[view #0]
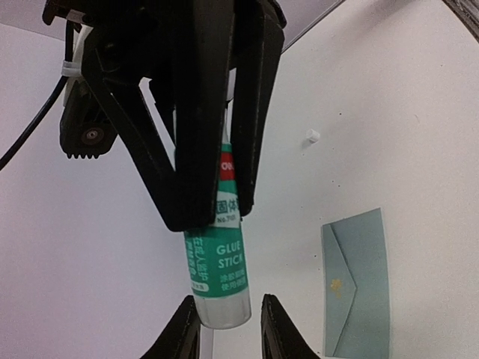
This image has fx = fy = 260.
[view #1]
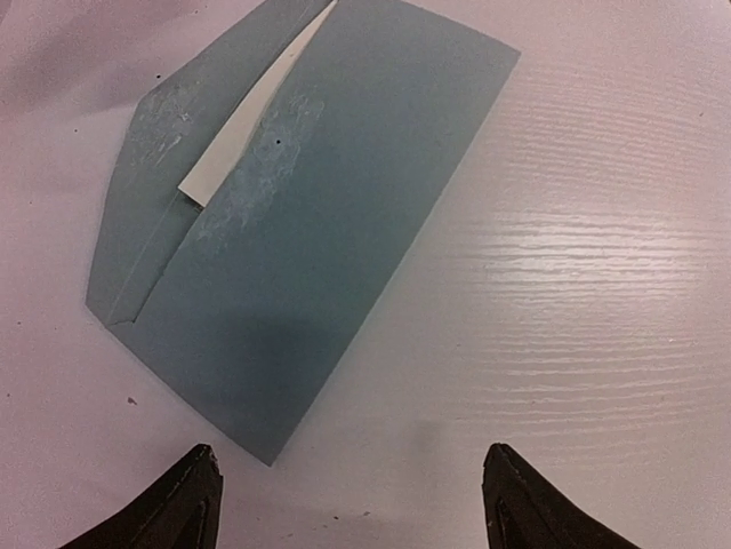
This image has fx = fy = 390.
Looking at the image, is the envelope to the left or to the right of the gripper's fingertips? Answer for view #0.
Right.
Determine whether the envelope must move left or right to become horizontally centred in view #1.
Right.
